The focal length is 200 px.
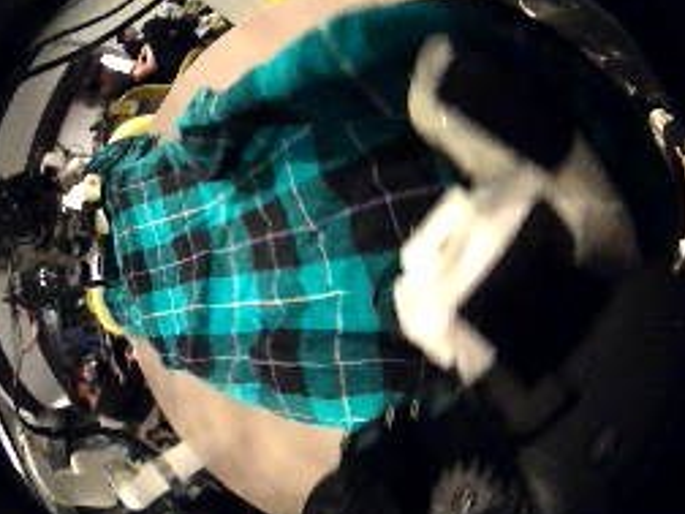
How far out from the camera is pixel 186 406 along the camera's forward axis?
0.226 meters

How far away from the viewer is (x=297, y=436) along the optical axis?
0.457 feet

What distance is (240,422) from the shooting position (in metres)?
0.169

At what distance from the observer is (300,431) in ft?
0.452
